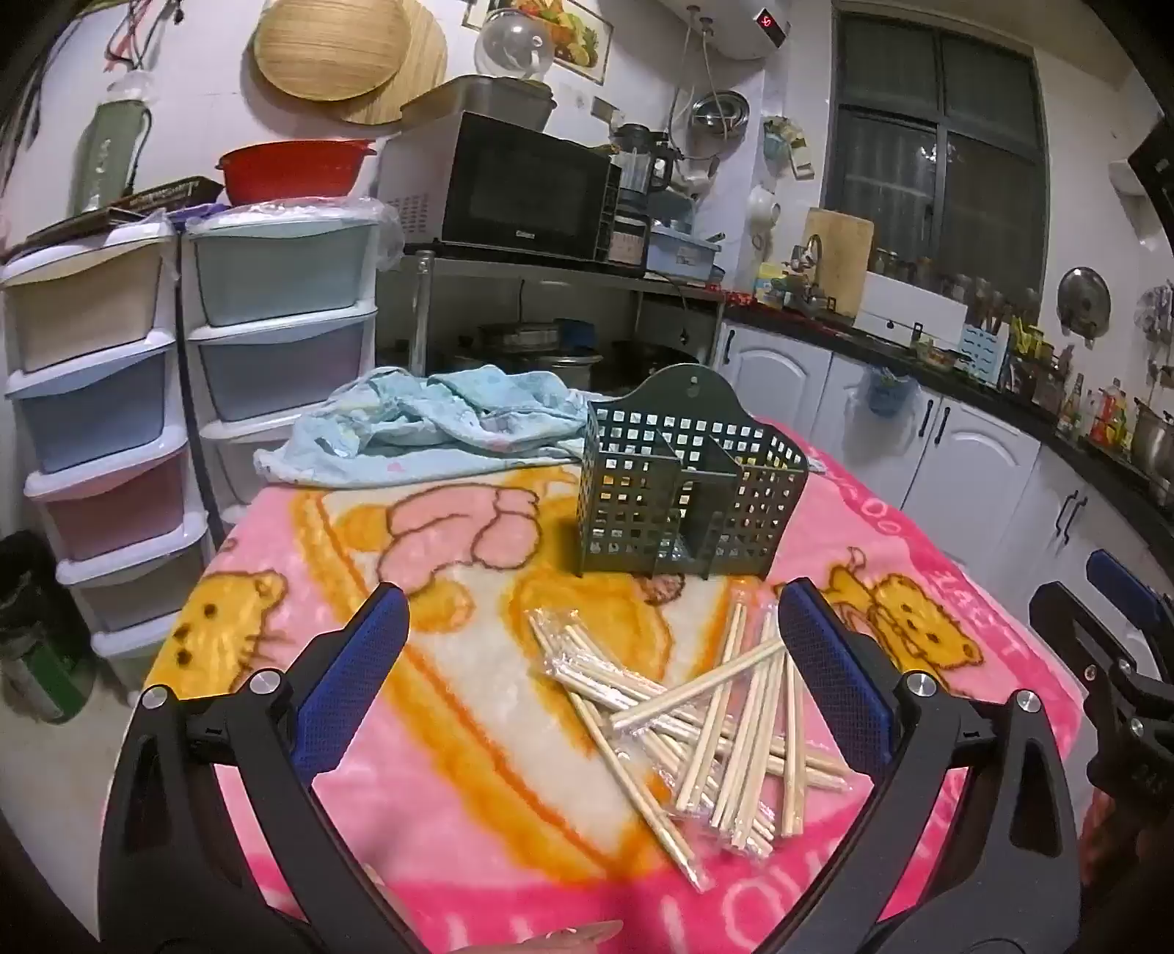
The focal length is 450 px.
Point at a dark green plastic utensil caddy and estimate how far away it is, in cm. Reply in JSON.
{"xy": [687, 485], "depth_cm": 34.4}
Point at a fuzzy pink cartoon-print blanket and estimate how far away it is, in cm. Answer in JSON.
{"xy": [456, 793], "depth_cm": 17.5}
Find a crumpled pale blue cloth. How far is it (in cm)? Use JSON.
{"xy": [434, 423], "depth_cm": 49.6}
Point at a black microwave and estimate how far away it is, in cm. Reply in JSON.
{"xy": [514, 191], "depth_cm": 73.9}
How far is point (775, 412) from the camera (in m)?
1.512
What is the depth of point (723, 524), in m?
0.348
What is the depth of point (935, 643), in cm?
30.2
